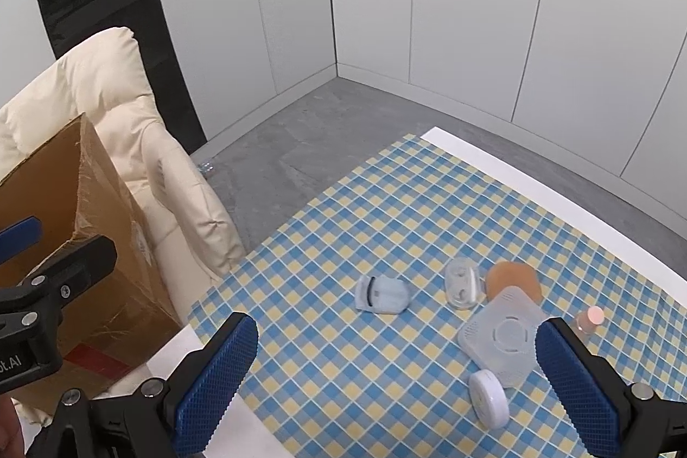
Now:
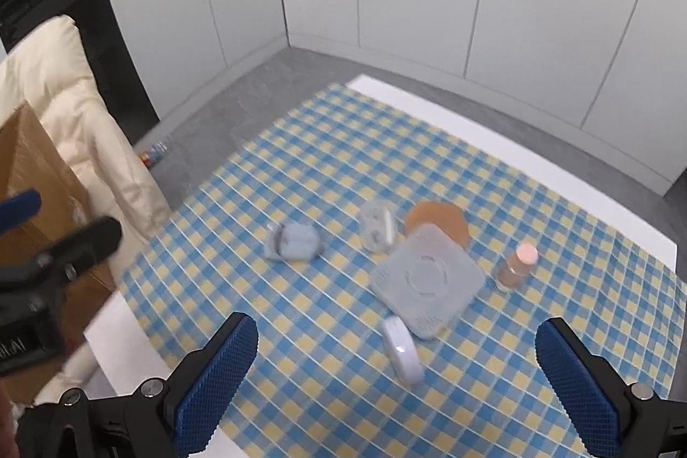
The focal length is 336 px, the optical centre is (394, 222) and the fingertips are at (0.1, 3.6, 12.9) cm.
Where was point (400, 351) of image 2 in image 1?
[492, 401]
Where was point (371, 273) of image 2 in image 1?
[458, 328]
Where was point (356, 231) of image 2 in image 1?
[442, 287]
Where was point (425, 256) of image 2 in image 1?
[510, 316]
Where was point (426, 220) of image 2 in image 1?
[510, 282]
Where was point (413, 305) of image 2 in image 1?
[496, 358]
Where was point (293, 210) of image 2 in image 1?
[379, 262]
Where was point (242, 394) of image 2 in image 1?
[328, 434]
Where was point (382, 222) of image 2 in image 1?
[467, 281]
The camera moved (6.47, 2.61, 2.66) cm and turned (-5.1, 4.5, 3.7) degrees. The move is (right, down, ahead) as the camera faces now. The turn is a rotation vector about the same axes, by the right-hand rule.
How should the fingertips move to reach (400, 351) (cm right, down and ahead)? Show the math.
Match in image 1: (492, 401)
Lens distortion: too large to triangulate
Depth by eye ≈ 22.2 cm
Right of the camera ≈ 0.4 cm
Down from the camera ≈ 9.0 cm
From the fingertips = (right, down, depth) − fingertips = (0.4, 9.0, 22.2) − (0.1, 3.6, 12.9) = (0.3, 5.4, 9.3) cm
Would closing now pinch that exact spot? no
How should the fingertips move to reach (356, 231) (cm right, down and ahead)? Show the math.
Match in image 1: (442, 287)
Lens distortion: small
Without the rotation = (442, 287) rotated by (5.1, -4.5, -3.7) degrees = (418, 254)
Shift in x = 418 − 356 = 62 px
Pixels from centre = 418 − 394 = 24 px
Depth = (focal length × move right − pixels from centre × move ahead) ÷ shift = (336 × 6.47 − 24 × 2.66) ÷ 62 = (2173.92 − 63.84) ÷ 62 = 2110.08 ÷ 62 = 34.0 cm
Right of the camera = (x − centre x) × depth ÷ focal length = (356 − 394) × 34.0 ÷ 336 = -3.8 cm
Down from the camera = (y − centre y) × depth ÷ focal length = (231 − 222) × 34.0 ÷ 336 = 0.9 cm
From the fingertips = (right, down, depth) − fingertips = (-3.8, 0.9, 34.0) − (0.1, 3.6, 12.9) = (-3.9, -2.7, 21.1) cm
Would closing now pinch that exact spot? no
